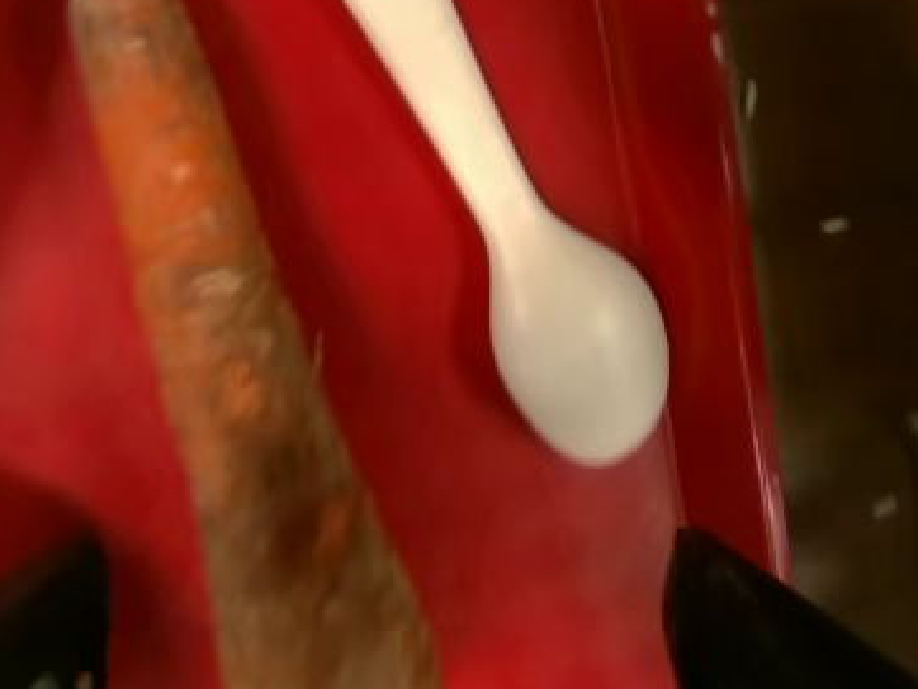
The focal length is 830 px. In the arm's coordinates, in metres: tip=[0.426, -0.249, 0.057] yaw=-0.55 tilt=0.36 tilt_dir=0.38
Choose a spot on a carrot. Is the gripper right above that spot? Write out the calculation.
Carrot: pixel (328, 657)
Where the gripper would land: (335, 444)
Error right in the image ~ -0.003 m
Error up in the image ~ -0.031 m
Image right, in the arm's axes = (cos(yaw), sin(yaw)) = (cos(-0.55), sin(-0.55)) = (0.853, -0.523)
Image up, in the arm's axes = (-sin(yaw), cos(yaw)) = (0.523, 0.853)
Move = error right * image right + error up * image up = -0.003 * (0.853, -0.523) + (-0.031) * (0.523, 0.853) = (-0.019, -0.025) m
Goal = tip + move = (0.426, -0.249) + (-0.019, -0.025) = (0.407, -0.274) m
Length of the move = sqrt((-0.019)**2 + (-0.025)**2) = 0.031 m
Lined up (within 0.02 m)? 0.031 >= 0.02, so no
